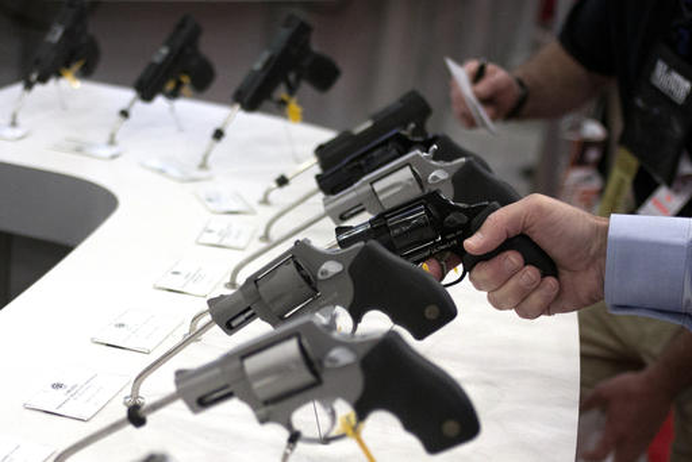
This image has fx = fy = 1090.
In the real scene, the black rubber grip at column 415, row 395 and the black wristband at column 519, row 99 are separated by 0.79 metres, point to point.
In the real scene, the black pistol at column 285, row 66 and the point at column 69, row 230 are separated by 0.34 metres, point to point.
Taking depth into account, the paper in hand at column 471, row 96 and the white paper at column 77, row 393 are 0.63 metres apart.
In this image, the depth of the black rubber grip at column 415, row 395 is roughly 0.78 metres.
